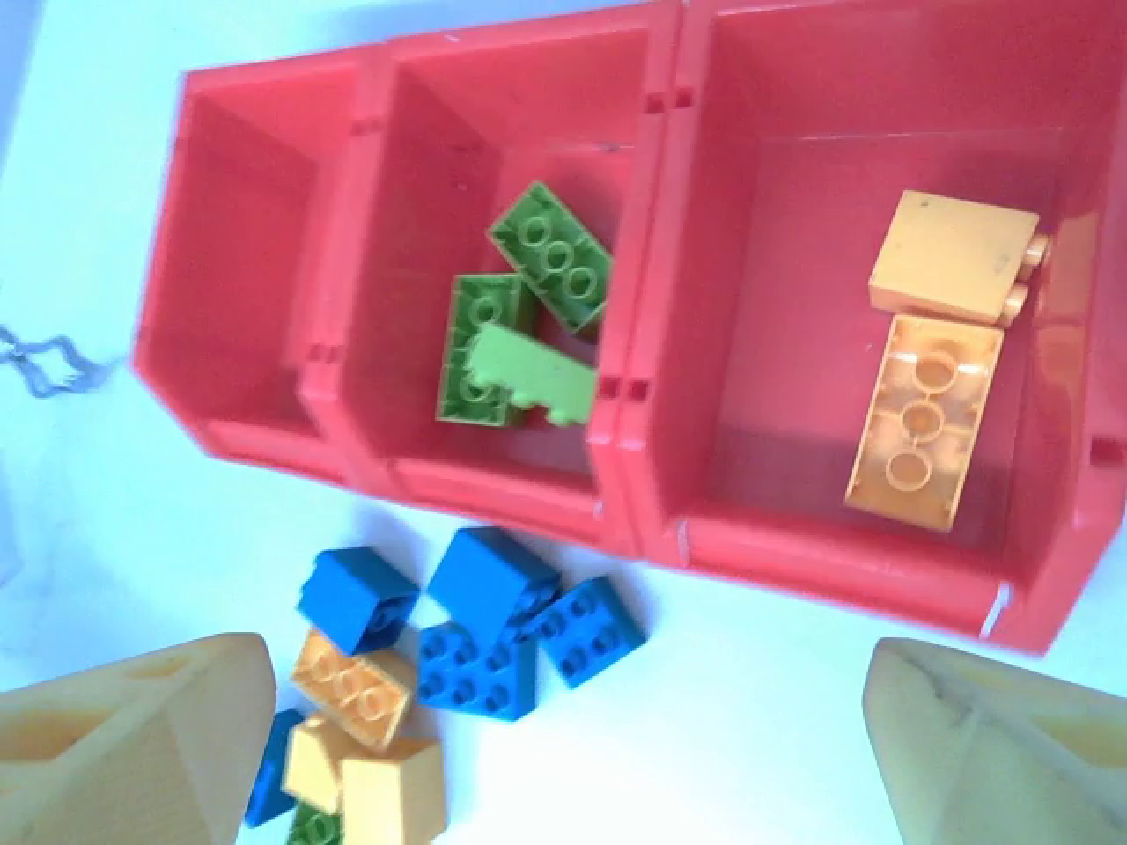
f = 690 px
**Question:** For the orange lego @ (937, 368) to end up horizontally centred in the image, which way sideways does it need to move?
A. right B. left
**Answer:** B.

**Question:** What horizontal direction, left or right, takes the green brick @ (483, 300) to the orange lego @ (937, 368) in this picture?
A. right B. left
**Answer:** A.

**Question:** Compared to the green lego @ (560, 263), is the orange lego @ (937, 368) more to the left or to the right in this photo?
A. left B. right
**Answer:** B.

